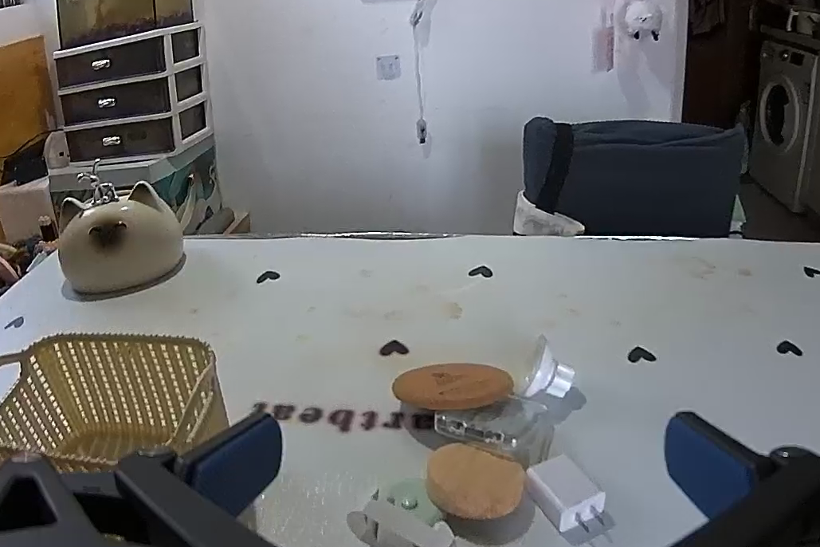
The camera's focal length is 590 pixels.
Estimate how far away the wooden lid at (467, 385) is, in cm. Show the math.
Actual size ≈ 10.0 cm
Edge pixels: (392, 389), (514, 383)
Apparent size = √((514 − 392)² + (389 − 383)²) = 122 px
Distance from the camera = focal length × actual size ÷ apparent size = 590 × 10.0 ÷ 122 = 48.4 cm
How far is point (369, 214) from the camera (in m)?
1.476
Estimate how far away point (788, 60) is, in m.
2.599
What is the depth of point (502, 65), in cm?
130.0
